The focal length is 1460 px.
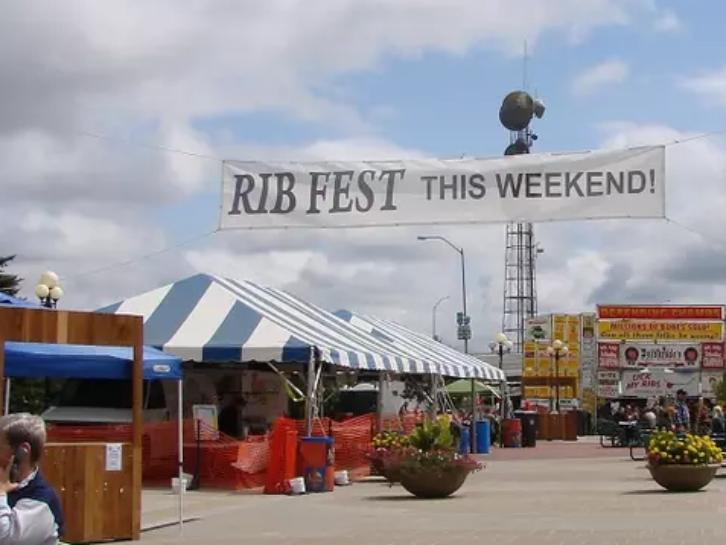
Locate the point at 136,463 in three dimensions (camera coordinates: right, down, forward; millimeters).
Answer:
(-2332, 1973, 15480)

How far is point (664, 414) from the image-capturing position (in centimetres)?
3793

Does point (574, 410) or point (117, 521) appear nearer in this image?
point (117, 521)

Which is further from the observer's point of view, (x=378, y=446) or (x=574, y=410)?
(x=574, y=410)

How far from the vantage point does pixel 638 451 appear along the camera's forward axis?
38.5m

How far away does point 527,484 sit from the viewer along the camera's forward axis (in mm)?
24568

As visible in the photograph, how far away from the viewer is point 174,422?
1040 inches

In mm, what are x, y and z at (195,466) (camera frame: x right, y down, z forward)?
(-2849, 3324, 25562)

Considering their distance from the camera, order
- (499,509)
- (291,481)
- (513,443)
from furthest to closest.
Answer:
(513,443)
(291,481)
(499,509)

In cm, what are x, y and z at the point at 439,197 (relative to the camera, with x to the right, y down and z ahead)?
(80, -79, 1518)

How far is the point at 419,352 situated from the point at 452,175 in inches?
803

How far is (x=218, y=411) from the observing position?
96.7 feet

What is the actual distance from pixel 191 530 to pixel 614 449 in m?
26.8

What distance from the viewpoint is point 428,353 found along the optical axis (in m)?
36.0

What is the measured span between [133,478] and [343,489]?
937 centimetres

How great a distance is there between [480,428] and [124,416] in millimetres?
14131

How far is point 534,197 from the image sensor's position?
1478 centimetres

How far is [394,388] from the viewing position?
136ft

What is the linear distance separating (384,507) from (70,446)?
6.07 meters

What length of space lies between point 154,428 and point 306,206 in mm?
10945

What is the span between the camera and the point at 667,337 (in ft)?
250

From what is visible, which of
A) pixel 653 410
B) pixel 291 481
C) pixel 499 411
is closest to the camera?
pixel 291 481

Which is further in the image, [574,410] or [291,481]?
[574,410]
